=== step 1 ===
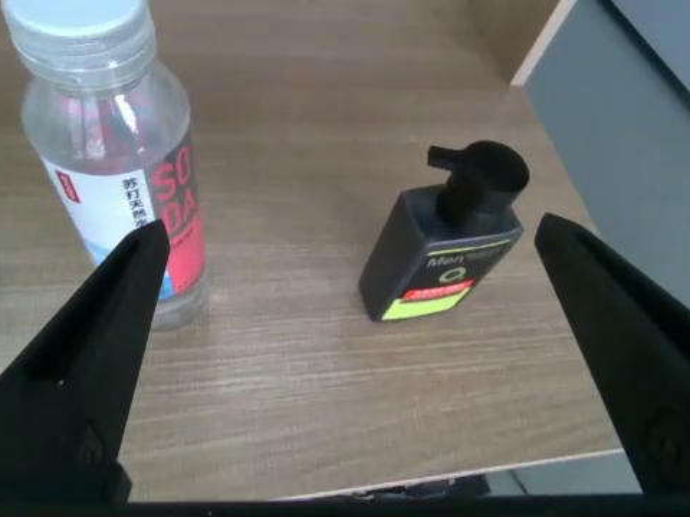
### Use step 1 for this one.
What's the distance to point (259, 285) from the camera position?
30.8 cm from the camera.

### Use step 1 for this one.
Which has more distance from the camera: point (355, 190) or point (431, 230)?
It's point (355, 190).

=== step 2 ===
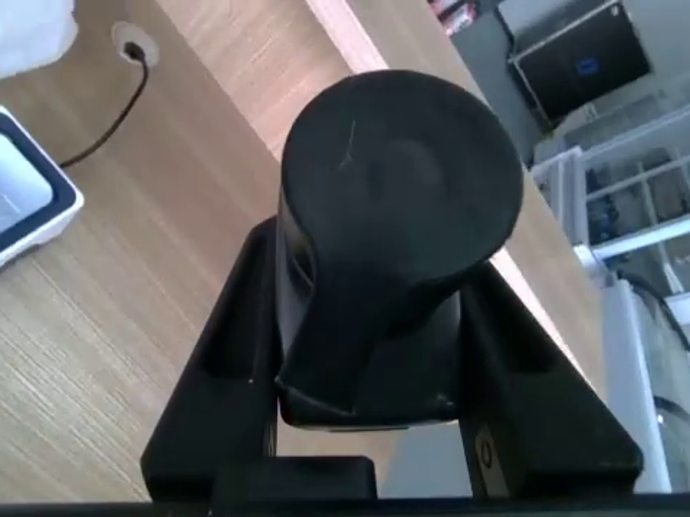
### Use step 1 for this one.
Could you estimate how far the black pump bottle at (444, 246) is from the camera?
Estimated at 23.3 cm.

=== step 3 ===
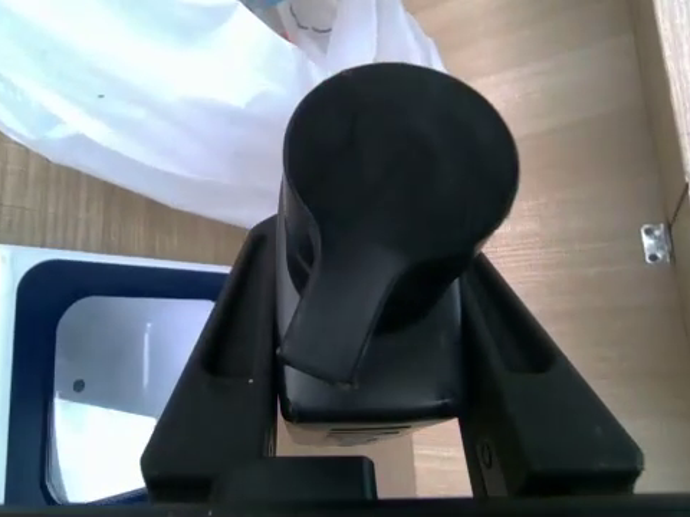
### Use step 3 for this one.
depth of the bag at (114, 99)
I'd say 12.8 cm.

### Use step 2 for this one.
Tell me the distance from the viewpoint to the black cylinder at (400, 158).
It's 6.4 cm away.

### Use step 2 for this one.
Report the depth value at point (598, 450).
Roughly 6.9 cm from the viewpoint.

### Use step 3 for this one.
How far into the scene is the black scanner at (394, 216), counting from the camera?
That's 6.2 cm.

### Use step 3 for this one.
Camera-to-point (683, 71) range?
27.5 cm.

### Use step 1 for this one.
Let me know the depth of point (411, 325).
Somewhere near 31.7 cm.

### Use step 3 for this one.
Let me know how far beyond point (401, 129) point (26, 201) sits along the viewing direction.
Roughly 12.2 cm.

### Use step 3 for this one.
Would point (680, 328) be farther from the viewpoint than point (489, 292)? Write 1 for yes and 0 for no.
1

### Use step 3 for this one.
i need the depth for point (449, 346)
Roughly 8.5 cm.

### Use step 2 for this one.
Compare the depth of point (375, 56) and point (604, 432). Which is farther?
Point (375, 56) is further away.

